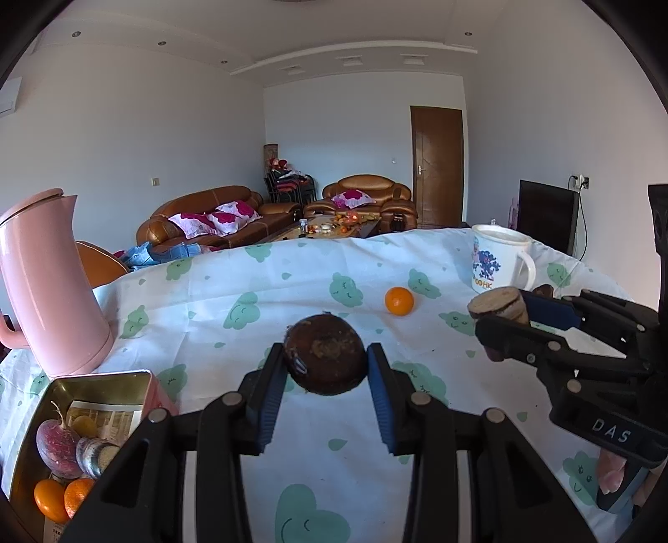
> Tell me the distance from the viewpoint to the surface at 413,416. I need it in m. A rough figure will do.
~0.07 meters
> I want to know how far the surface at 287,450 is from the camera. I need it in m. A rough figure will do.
~0.15 meters
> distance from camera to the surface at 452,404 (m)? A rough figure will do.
~0.18 meters
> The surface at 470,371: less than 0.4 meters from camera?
yes
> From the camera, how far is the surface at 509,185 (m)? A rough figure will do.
~2.22 meters
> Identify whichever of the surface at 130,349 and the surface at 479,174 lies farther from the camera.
the surface at 479,174
